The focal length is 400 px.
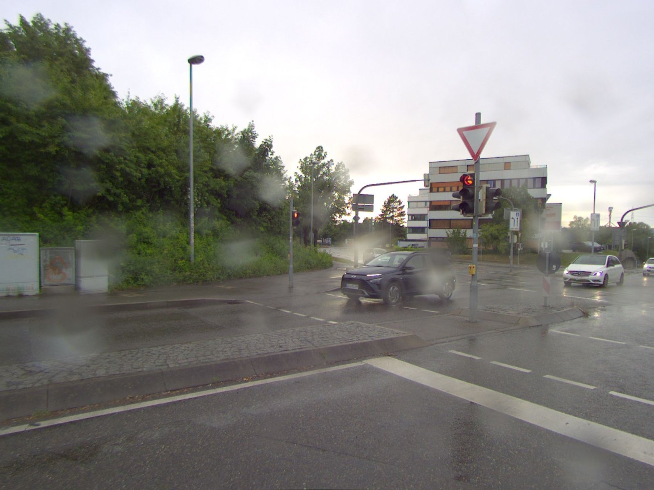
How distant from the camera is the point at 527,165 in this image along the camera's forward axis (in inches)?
2593

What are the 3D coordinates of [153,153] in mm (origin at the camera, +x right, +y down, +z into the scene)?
(-7450, -3770, 17262)

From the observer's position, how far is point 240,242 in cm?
2041

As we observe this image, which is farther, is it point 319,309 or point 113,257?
point 113,257

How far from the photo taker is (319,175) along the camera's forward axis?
48.9 metres

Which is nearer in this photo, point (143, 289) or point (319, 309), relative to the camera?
point (319, 309)

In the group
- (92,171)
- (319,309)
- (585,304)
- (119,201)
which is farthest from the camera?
(119,201)

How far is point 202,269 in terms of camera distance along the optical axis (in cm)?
1535

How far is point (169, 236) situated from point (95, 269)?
516 centimetres

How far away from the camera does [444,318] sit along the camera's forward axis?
27.8 feet

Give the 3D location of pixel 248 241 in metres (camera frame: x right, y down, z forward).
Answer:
(-4.15, -0.15, 21.14)

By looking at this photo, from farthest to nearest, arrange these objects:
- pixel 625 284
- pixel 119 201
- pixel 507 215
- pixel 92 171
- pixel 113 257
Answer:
pixel 507 215 → pixel 625 284 → pixel 119 201 → pixel 92 171 → pixel 113 257

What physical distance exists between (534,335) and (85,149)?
15.2m

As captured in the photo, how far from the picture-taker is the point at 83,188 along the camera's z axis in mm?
15618

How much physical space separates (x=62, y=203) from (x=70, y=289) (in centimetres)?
478

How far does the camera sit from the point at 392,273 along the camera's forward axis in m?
11.7

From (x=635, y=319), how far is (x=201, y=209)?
1853 cm

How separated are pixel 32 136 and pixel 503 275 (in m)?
14.4

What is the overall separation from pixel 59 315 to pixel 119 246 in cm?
592

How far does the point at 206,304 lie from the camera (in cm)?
1014

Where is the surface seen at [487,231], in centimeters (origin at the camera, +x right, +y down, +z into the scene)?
(2328, -183, 5857)

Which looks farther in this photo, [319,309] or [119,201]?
[119,201]

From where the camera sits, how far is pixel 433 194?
73.2 m
